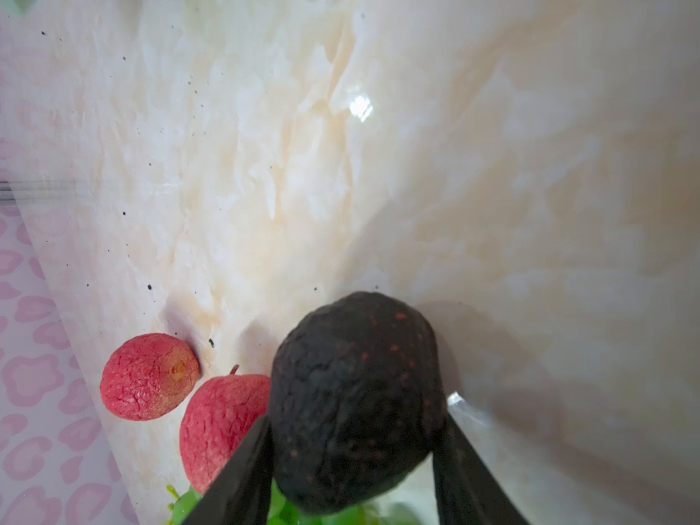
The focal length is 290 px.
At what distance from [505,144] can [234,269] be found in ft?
0.48

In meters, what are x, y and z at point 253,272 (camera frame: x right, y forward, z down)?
(-0.053, 0.161, 0.005)

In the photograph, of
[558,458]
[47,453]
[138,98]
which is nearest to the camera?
[558,458]

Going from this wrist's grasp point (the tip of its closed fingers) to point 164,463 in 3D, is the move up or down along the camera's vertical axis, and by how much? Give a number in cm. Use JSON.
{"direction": "down", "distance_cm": 16.3}

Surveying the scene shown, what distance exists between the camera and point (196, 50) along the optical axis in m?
0.15

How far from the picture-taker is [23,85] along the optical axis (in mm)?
367

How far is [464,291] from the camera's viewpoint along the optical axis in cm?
9.5

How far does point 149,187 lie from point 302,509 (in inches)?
8.73

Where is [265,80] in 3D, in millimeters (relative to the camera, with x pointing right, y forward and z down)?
(-36, 127, -74)

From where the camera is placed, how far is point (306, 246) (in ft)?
0.44

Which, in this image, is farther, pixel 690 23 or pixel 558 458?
pixel 558 458

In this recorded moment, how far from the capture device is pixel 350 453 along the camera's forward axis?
0.07 m

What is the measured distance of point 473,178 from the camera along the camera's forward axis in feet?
0.28

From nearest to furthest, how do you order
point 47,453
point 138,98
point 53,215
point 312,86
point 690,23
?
point 690,23
point 312,86
point 138,98
point 53,215
point 47,453

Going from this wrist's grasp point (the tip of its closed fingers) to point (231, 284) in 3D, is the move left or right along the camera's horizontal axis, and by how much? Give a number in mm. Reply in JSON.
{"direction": "left", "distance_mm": 70}

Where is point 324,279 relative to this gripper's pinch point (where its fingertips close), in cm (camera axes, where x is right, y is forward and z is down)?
(-1.0, 3.6, -4.3)

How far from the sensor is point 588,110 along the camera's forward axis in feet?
0.23

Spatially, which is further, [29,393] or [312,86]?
[29,393]

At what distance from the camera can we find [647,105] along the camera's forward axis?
6.3 centimetres

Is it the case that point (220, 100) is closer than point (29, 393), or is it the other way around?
point (220, 100)

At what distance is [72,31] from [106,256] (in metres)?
0.19

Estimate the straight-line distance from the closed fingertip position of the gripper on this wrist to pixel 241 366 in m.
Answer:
0.12

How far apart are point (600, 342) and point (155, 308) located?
0.29 metres

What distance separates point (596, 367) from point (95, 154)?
1.220ft

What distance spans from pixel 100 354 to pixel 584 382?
21.16 inches

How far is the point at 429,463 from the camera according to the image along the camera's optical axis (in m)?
0.12

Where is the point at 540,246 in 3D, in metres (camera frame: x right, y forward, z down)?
(0.052, 0.080, -0.004)
